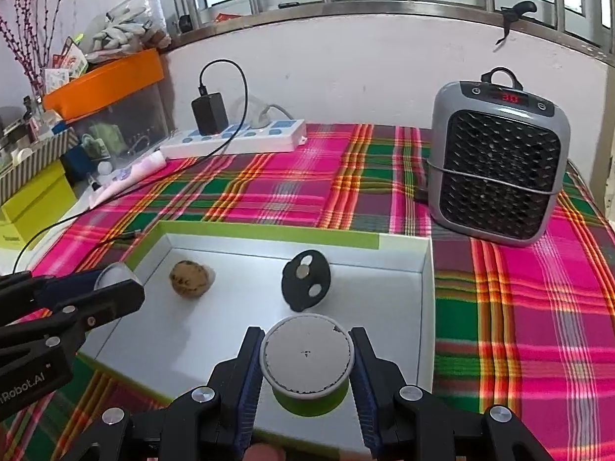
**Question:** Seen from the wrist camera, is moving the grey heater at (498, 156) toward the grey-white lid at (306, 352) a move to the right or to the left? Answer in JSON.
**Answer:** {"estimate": "left"}

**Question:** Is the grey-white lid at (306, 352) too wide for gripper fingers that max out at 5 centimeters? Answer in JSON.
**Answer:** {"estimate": false}

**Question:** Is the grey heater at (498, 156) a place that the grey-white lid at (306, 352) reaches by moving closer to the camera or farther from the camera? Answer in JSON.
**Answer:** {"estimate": "farther"}

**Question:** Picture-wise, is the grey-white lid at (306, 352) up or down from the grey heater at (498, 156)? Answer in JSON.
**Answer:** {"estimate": "down"}

